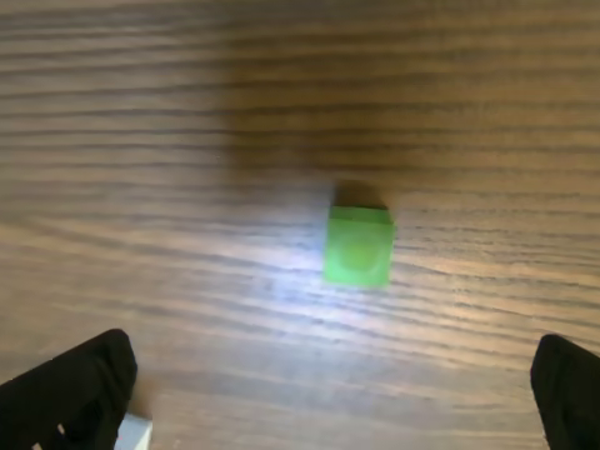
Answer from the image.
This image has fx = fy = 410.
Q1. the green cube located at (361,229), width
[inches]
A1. 1.0

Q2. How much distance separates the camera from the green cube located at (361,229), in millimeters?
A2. 165

